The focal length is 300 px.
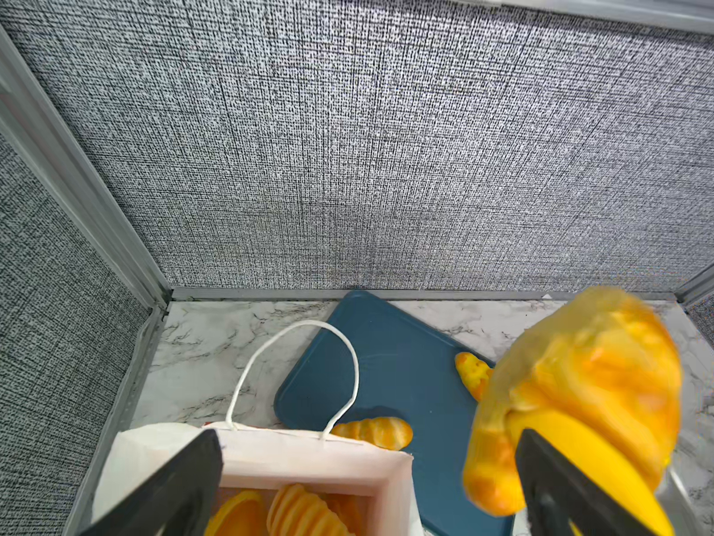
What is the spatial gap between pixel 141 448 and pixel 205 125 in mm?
335

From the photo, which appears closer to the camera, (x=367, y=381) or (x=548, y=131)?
(x=548, y=131)

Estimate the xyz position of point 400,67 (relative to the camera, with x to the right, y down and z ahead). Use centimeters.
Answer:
(5.0, -21.6, 34.6)

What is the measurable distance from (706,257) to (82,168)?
1111 millimetres

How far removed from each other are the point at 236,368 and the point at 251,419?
8.1cm

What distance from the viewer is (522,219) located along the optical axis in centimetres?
52.0

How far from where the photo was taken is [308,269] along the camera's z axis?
0.58 m

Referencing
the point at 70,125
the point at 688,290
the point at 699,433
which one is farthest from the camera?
the point at 688,290

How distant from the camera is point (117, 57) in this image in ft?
1.07

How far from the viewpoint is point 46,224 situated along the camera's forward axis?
0.38m

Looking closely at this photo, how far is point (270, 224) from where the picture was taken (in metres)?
0.50

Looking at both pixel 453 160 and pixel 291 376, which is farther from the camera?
pixel 291 376

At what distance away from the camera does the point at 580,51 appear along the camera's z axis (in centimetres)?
34.2

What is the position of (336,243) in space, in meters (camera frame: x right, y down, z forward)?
(-0.036, -0.040, 0.535)

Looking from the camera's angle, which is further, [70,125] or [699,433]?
[699,433]

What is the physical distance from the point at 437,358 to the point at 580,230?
346 millimetres

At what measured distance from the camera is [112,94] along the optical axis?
353 mm

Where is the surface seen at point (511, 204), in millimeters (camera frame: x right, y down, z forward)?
(258, -99, 496)

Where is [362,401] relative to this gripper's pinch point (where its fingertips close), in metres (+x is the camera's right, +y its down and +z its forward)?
(0.007, 0.148, 0.380)

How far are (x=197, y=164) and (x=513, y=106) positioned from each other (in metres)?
0.43

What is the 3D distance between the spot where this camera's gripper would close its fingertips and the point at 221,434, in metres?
0.19

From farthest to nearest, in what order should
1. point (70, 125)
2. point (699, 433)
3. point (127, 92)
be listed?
point (699, 433) → point (70, 125) → point (127, 92)

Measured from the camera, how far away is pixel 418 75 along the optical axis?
0.35 m

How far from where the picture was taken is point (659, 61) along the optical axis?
353 millimetres

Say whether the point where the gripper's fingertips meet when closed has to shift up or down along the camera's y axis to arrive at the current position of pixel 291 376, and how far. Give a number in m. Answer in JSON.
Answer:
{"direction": "down", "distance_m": 0.112}

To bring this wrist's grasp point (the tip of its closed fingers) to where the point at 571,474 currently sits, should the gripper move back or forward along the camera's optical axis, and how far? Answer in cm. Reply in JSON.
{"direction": "back", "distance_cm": 2.3}

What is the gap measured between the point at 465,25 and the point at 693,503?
0.71m
